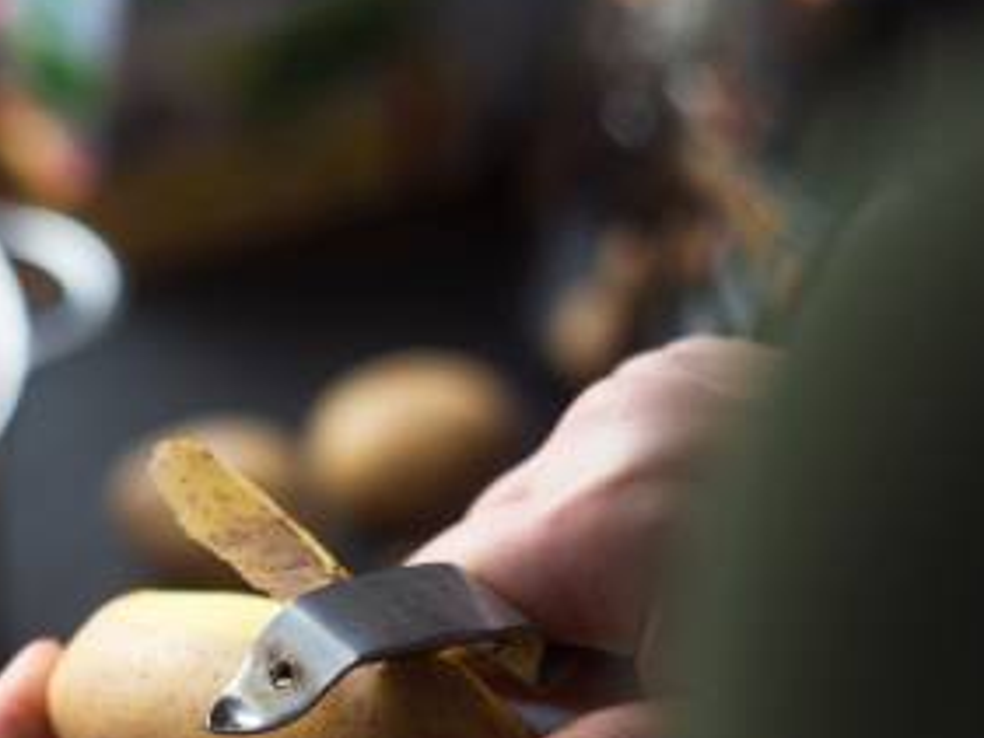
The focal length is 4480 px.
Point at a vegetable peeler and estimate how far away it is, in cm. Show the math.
Pixel: (369, 641)
Edges: (211, 708), (509, 606)
Size in pixels = √((509 − 211)² + (708 − 606)²) = 315 px
Real size ≈ 5.8 cm
Depth = focal length × real size ÷ size in pixels = 4480 × 5.8 ÷ 315 = 82.5 cm
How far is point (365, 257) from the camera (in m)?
1.55
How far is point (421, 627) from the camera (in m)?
0.84
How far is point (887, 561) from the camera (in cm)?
62.9
